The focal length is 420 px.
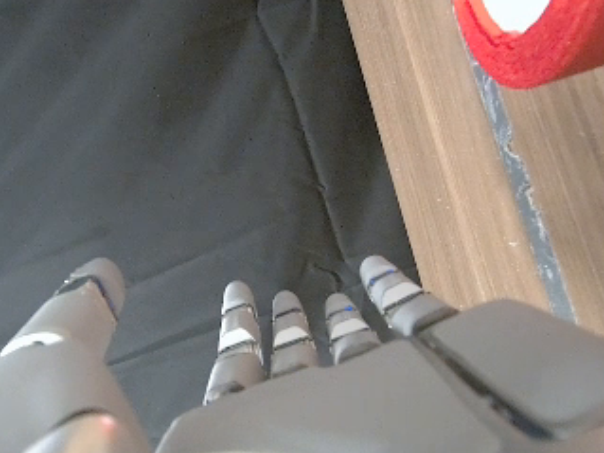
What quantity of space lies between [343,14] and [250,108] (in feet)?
0.548

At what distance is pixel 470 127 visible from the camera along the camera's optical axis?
12.00 inches

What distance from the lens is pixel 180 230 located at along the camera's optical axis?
21.86 inches

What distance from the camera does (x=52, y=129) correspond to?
608 millimetres

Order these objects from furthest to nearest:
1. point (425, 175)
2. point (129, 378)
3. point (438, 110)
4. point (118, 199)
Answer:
point (118, 199) > point (129, 378) > point (425, 175) > point (438, 110)

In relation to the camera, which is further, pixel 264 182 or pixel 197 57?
pixel 197 57

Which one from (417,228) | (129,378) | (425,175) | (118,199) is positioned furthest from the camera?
(118,199)

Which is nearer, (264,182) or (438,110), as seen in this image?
(438,110)

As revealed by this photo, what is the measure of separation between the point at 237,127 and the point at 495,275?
1.237 feet

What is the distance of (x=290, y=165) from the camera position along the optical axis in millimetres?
561

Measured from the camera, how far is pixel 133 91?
1.991 ft

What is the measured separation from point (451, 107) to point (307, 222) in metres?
0.246

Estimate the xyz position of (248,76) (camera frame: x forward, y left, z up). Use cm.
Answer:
(59.5, 7.8, 18.8)

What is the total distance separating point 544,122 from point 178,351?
1.458ft

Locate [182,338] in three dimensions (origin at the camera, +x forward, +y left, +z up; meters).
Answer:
(0.523, 0.157, -0.134)

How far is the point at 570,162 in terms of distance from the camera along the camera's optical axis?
0.695 feet

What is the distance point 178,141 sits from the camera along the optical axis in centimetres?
58.4

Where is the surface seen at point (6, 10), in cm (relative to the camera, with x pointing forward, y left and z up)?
(66.5, 49.9, 33.6)

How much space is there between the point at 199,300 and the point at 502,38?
0.448 meters

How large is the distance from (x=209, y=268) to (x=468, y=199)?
324 millimetres

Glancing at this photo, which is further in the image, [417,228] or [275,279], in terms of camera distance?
[275,279]

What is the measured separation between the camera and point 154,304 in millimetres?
535

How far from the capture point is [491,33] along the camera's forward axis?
163mm
